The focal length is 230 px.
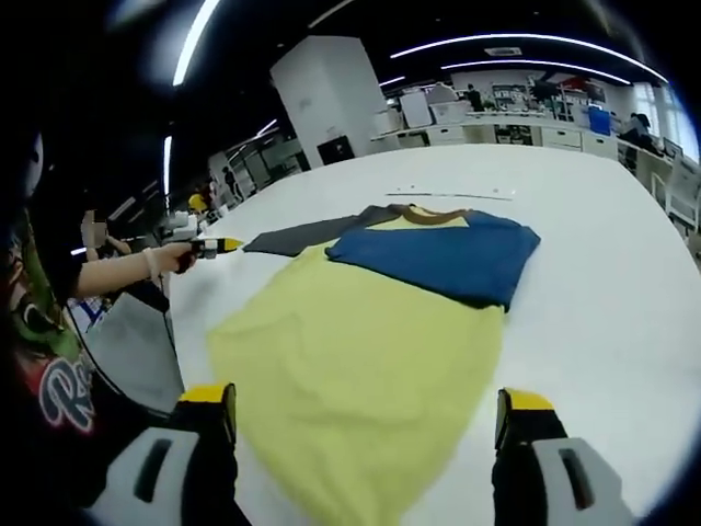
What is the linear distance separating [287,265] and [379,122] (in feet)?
8.213

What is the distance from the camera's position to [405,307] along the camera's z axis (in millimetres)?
238

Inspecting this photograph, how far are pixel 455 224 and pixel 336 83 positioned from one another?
2927 millimetres

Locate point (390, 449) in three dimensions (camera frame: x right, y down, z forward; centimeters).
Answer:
(2.0, 12.2, 13.3)

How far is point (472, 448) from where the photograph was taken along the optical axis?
4.46 inches

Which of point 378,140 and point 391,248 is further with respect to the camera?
point 378,140

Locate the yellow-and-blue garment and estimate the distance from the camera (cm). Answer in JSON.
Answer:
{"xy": [385, 330], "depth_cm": 22.4}

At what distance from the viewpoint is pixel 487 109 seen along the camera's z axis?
3.372 metres

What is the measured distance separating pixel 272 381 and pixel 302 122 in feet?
10.999

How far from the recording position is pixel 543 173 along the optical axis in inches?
15.67

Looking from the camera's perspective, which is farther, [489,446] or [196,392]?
[489,446]

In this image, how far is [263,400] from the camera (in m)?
0.197

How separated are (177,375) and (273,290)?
0.248m

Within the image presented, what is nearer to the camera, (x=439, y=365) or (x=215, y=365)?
(x=439, y=365)

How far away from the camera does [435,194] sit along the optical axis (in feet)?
1.477

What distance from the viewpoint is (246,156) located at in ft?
14.969

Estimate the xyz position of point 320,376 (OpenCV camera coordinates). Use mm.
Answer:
(-40, 91, 204)

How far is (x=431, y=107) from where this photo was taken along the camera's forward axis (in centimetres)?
176.2
